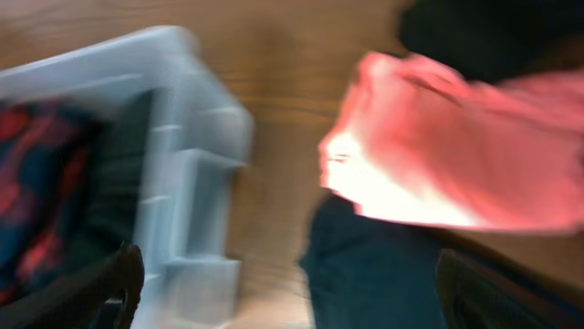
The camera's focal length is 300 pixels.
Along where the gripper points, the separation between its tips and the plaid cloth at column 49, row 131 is twenty-one centimetres.
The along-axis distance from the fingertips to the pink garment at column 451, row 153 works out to twelve centimetres.
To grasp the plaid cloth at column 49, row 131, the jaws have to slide left.
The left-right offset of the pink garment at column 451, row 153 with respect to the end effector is eleven centimetres right.
